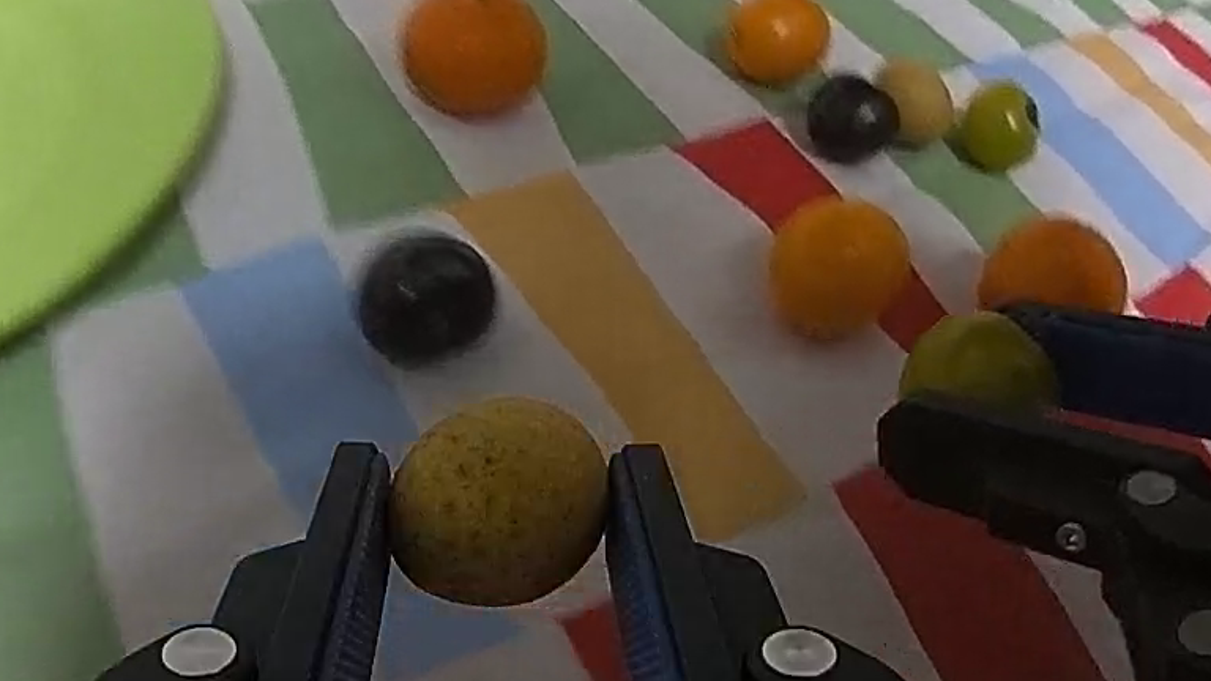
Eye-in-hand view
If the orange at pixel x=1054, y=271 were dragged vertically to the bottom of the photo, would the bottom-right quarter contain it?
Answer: Yes.
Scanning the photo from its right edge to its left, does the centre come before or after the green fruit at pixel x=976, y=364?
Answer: After.
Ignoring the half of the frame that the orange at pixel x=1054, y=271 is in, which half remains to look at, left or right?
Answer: Left.
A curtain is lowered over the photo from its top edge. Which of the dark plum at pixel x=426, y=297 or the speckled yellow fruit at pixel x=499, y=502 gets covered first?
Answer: The dark plum.
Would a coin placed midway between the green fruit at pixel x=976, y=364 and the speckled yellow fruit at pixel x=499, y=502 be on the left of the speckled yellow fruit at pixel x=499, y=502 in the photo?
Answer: No.
